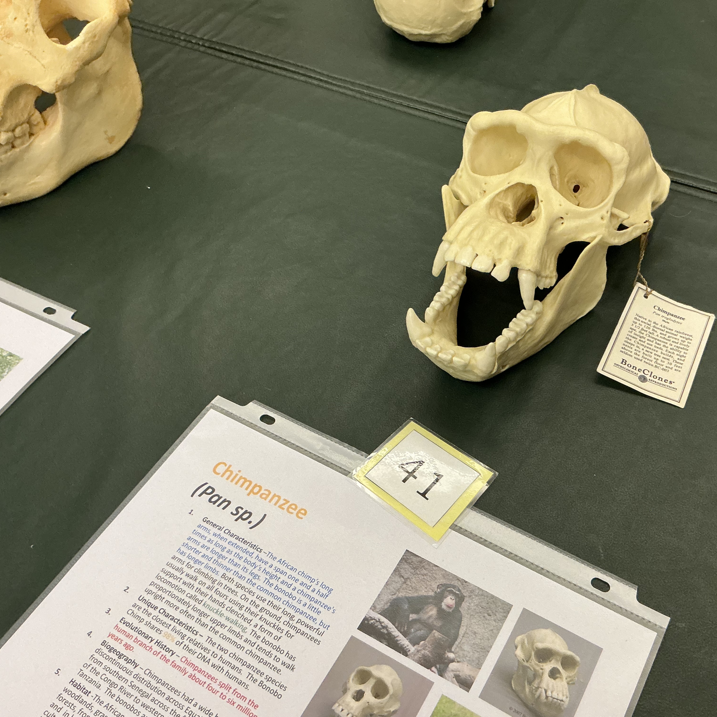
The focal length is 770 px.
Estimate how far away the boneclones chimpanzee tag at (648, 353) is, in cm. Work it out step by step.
Endpoints: (677, 301), (638, 391)
Physical size ≈ 6.0 cm
Size in the image = √((677 − 638)² + (391 − 301)²) = 98 px
Depth = focal length × physical size ÷ size in the image = 770 × 6.0 ÷ 98 = 47.1 cm
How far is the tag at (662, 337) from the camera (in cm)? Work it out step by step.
Endpoints: (676, 301), (638, 391)
Physical size ≈ 6.0 cm
Size in the image = √((676 − 638)² + (391 − 301)²) = 98 px
Depth = focal length × physical size ÷ size in the image = 770 × 6.0 ÷ 98 = 47.1 cm
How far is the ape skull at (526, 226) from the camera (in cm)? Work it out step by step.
Endpoints: (613, 99), (427, 356)
Physical size ≈ 19.3 cm
Size in the image = √((613 − 427)² + (356 − 99)²) = 317 px
Depth = focal length × physical size ÷ size in the image = 770 × 19.3 ÷ 317 = 46.9 cm
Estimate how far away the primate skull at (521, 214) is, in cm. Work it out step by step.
Endpoints: (616, 102), (433, 362)
Physical size ≈ 19.4 cm
Size in the image = √((616 − 433)² + (362 − 102)²) = 318 px
Depth = focal length × physical size ÷ size in the image = 770 × 19.4 ÷ 318 = 47.0 cm
